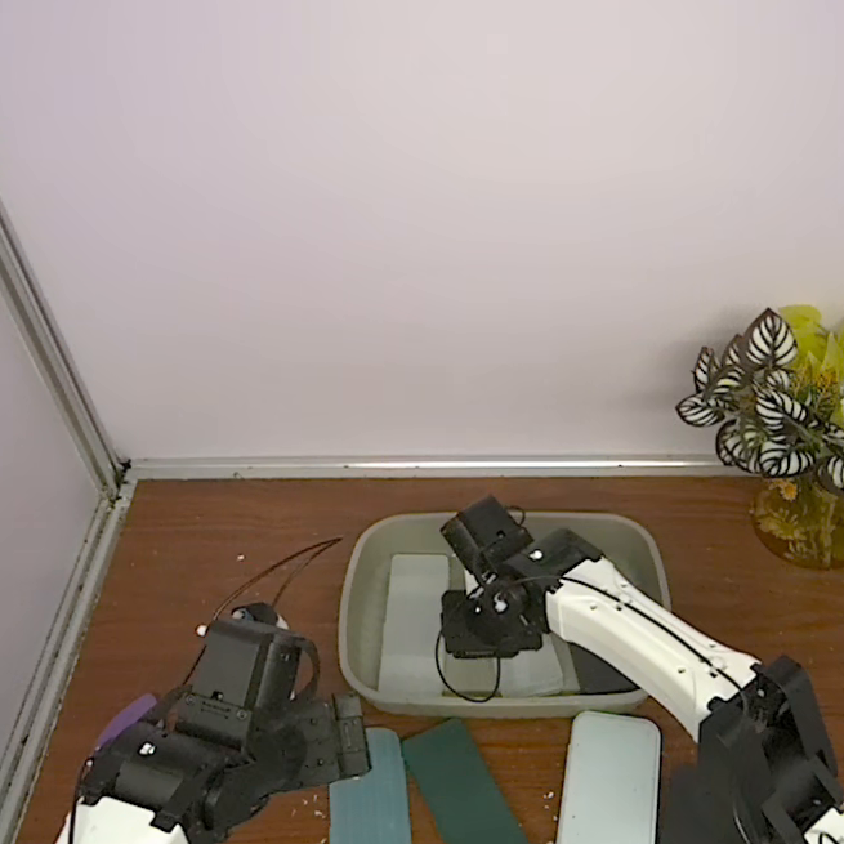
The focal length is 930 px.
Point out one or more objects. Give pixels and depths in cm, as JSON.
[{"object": "artificial plant in vase", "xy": [827, 422], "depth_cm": 93.1}]
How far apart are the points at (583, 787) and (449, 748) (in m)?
0.144
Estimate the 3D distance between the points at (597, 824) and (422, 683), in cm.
24.0
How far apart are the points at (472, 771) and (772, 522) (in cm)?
47.3
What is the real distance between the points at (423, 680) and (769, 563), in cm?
45.1
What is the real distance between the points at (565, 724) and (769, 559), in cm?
35.1
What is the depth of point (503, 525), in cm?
85.9
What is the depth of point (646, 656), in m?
0.710
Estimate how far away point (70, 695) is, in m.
1.023
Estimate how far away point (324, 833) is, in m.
0.916
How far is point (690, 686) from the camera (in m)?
0.682
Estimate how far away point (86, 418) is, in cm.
117.5
